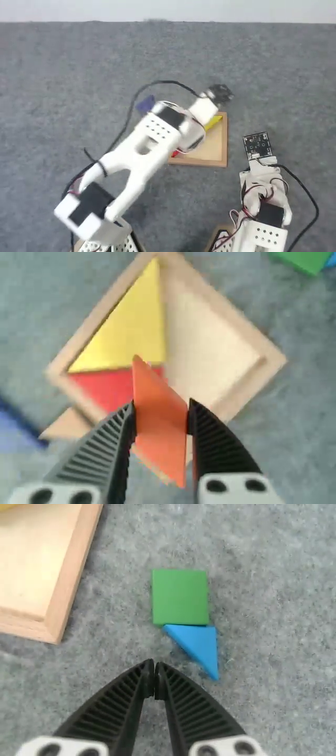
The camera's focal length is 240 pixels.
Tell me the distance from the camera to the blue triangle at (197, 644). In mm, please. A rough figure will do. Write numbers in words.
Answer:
One hundred forty-nine millimetres
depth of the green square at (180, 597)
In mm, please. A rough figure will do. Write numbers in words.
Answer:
One hundred fifty millimetres
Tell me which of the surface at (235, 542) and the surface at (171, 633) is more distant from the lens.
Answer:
The surface at (235, 542)
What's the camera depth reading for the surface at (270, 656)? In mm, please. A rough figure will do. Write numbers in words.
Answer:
One hundred seventy-five millimetres
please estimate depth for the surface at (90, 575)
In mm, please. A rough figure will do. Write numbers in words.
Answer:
One hundred forty-nine millimetres
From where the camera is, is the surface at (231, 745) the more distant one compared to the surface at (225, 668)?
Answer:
No
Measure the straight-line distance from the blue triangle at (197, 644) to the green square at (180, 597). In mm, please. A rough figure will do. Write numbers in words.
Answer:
Thirty-two millimetres
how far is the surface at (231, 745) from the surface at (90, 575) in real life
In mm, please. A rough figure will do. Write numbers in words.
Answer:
One hundred twenty-four millimetres
